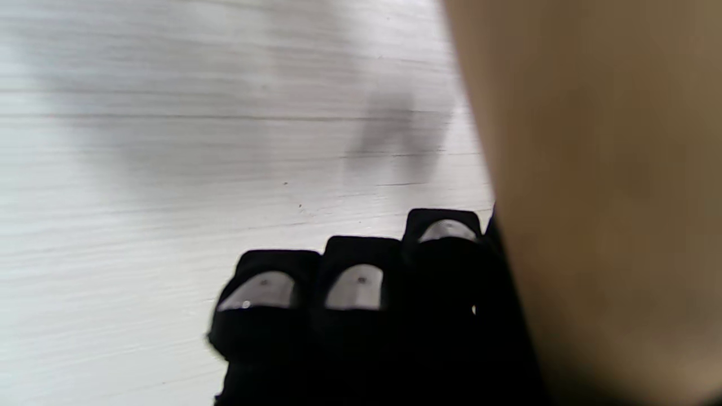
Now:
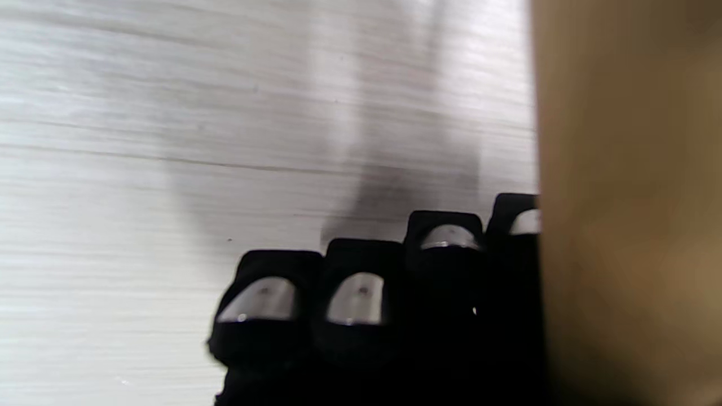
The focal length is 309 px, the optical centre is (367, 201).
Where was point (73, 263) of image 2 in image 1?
[151, 215]
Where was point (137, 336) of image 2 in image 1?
[203, 271]
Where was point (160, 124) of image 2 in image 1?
[233, 85]
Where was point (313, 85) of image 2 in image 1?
[363, 43]
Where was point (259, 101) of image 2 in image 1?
[318, 60]
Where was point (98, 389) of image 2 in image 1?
[169, 318]
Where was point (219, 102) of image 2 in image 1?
[284, 63]
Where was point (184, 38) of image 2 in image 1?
[258, 4]
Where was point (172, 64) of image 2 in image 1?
[246, 29]
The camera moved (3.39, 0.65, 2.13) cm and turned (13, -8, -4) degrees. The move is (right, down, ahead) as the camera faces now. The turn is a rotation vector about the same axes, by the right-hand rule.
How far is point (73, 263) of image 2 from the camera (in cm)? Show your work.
Same point in image 1: (151, 215)
Lens distortion: small
Corrected for the turn = (151, 215) rotated by (-13, 8, 4) degrees = (202, 270)
Shift in x = 202 - 73 = 129 px
Pixels from centre = 202 - 367 = -165 px
Depth = (focal length · move right - pixels from centre · move ahead) / shift = (309 · 3.39 - (-165) · 2.13) / 129 = (1047.51 - (-351.45)) / 129 = 1398.96 / 129 = 10.8 cm
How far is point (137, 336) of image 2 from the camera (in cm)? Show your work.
Same point in image 1: (203, 271)
Lens distortion: small
Corrected for the turn = (203, 271) rotated by (-13, 8, 4) degrees = (238, 332)
Shift in x = 238 - 137 = 101 px
Pixels from centre = 238 - 367 = -129 px
Depth = (focal length · move right - pixels from centre · move ahead) / shift = (309 · 3.39 - (-129) · 2.13) / 101 = (1047.51 - (-274.77)) / 101 = 1322.28 / 101 = 13.1 cm
